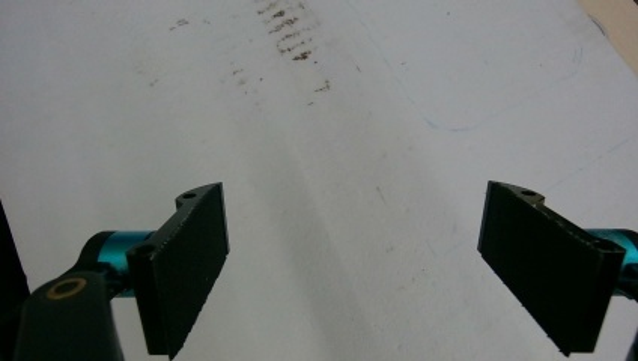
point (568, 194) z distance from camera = 25.5 cm
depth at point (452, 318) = 22.3 cm
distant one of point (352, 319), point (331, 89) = point (331, 89)
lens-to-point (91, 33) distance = 25.9 cm
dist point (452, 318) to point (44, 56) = 35.9 cm
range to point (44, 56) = 25.1 cm
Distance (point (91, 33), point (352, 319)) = 29.6 cm
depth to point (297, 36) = 27.3 cm
